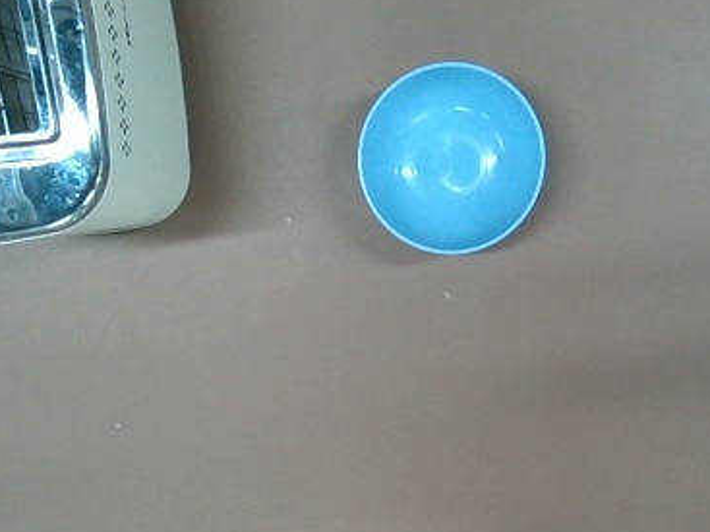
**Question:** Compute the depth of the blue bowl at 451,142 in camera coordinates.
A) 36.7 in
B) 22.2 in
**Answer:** B

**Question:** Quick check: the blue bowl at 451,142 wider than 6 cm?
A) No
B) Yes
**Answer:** B

